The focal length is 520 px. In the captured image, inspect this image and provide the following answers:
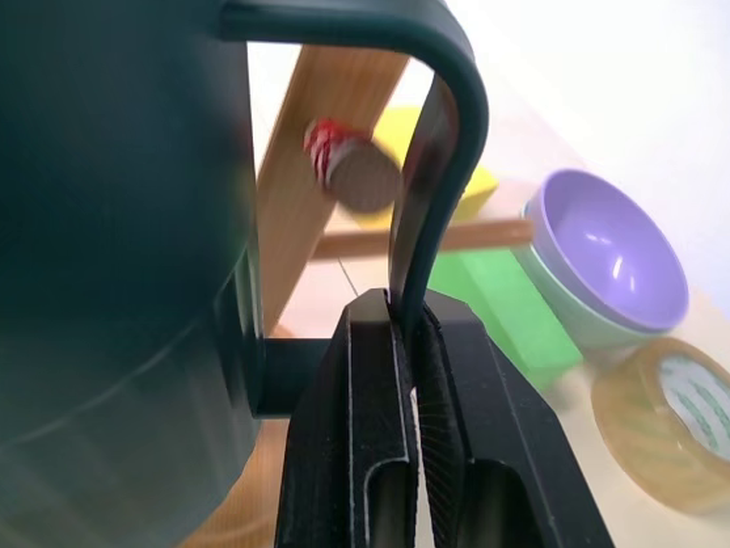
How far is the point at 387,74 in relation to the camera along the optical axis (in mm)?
111

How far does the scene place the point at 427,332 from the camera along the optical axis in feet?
0.25

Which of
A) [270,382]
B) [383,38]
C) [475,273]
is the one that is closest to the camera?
[383,38]

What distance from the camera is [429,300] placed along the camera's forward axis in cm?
8.1

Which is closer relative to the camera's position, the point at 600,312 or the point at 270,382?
the point at 270,382

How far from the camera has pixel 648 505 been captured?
33.5cm

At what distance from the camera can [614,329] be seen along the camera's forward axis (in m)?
0.35

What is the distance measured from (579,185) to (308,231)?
0.34m

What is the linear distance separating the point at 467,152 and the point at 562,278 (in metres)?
0.30

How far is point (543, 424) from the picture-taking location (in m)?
0.06

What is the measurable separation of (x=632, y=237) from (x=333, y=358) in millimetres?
413

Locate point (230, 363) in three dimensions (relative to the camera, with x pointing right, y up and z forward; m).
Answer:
(-0.021, -0.014, 0.079)

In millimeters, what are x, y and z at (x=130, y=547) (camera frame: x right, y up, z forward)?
(-42, -49, 89)

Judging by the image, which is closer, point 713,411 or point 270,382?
point 270,382

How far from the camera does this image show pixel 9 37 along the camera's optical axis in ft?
0.16

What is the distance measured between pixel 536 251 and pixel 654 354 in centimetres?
11.3

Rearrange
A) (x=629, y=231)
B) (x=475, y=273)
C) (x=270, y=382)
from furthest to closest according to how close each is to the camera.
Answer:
(x=629, y=231), (x=475, y=273), (x=270, y=382)

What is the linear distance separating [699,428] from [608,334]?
0.10 meters

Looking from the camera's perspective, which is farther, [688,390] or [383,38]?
[688,390]

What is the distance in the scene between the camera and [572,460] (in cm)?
6.1

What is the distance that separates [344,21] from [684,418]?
0.41 meters

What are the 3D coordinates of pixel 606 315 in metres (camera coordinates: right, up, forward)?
(0.158, -0.027, 0.343)

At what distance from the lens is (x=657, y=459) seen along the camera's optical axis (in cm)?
32.8
